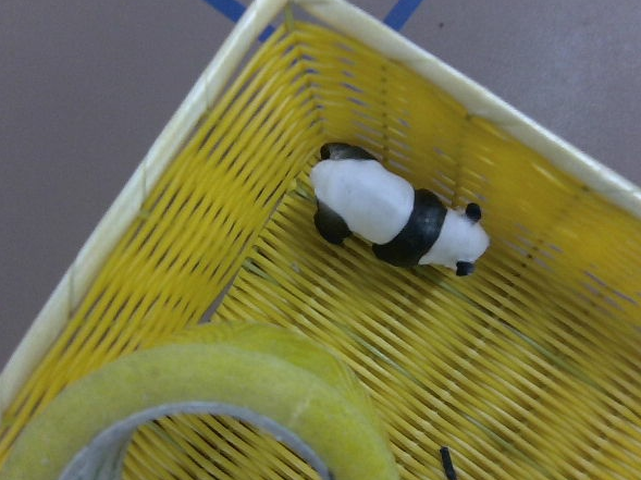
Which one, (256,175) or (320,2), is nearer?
(320,2)

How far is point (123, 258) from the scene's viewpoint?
0.195 metres

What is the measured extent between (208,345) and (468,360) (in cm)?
16.3

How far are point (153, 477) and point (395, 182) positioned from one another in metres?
0.176

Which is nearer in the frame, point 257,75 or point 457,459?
point 257,75

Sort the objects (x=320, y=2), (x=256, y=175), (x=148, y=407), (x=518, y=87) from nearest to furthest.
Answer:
(x=148, y=407)
(x=320, y=2)
(x=256, y=175)
(x=518, y=87)

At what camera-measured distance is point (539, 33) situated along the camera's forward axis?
25.7 centimetres

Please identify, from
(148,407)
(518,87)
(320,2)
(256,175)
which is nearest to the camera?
(148,407)

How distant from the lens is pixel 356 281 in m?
0.240

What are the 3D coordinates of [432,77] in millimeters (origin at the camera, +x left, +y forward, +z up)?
(-42, 188, 61)

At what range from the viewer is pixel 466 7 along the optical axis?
26.0cm

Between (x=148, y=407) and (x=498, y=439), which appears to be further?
(x=498, y=439)

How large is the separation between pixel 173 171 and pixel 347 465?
0.437 ft

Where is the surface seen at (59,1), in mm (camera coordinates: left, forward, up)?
(139, 269, 127)

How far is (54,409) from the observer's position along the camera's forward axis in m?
0.107

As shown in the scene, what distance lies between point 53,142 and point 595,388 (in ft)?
0.954

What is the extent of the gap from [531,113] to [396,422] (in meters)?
0.167

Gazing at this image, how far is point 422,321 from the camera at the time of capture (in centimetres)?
23.9

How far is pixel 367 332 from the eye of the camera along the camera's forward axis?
23.8 centimetres

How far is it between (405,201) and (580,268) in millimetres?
86

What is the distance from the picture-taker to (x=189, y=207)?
0.207 metres

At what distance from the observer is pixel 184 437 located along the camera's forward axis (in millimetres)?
239

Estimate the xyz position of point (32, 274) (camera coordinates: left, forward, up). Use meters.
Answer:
(0.145, 0.255, -0.018)
